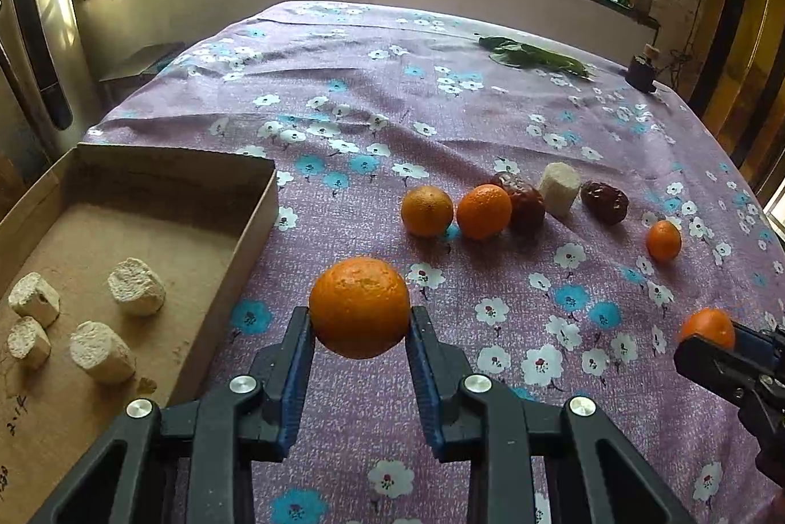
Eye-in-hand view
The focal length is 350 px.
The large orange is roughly 3.2 cm across.
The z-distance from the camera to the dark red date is 21.1 cm.
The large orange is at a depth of 10.5 cm.
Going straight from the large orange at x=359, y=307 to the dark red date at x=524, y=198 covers 15.7 cm.
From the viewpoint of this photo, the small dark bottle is 44.8 cm away.
